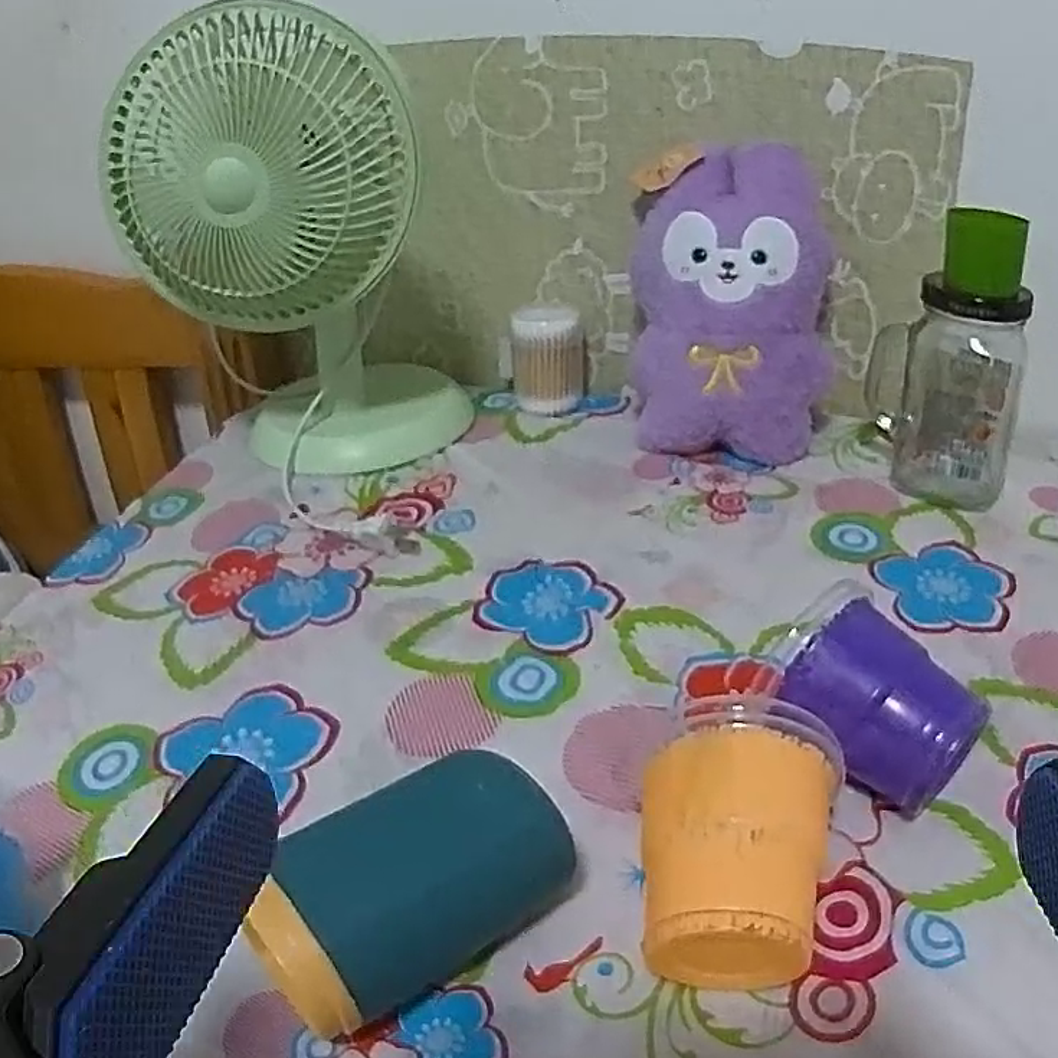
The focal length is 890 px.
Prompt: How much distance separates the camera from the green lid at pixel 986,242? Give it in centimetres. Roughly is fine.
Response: About 48 centimetres

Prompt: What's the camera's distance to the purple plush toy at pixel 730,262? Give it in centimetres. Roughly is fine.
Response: About 57 centimetres

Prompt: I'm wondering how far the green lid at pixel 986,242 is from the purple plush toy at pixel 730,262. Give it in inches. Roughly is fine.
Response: About 7 inches

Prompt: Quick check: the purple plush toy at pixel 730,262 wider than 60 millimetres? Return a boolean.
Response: True

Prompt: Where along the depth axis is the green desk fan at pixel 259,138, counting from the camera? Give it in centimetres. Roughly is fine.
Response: About 44 centimetres

